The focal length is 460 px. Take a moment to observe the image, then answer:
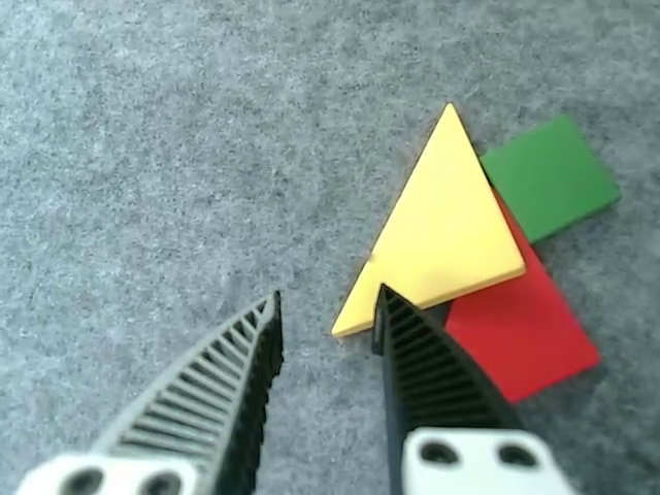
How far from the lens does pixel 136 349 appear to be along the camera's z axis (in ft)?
0.59

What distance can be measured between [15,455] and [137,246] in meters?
0.09

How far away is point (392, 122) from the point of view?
184 mm

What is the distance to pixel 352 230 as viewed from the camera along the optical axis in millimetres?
178

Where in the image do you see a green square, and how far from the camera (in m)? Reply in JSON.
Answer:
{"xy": [552, 175], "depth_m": 0.162}

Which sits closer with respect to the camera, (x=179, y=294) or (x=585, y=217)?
(x=585, y=217)

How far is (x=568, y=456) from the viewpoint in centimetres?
15.2

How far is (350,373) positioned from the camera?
6.60 inches

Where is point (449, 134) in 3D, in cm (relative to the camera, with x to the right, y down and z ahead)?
(4.3, -4.1, 16.7)

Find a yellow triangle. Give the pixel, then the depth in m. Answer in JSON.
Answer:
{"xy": [443, 232], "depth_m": 0.158}

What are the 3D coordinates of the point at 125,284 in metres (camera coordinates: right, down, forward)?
(-0.081, 0.014, 0.188)

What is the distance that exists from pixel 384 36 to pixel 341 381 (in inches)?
5.44

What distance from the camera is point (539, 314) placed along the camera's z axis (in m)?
0.15

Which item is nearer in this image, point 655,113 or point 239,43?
point 655,113

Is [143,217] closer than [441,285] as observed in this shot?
No

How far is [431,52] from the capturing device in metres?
0.19

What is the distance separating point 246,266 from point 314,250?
0.03 meters

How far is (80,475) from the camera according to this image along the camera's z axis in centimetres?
6.8

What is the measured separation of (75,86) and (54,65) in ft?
0.06
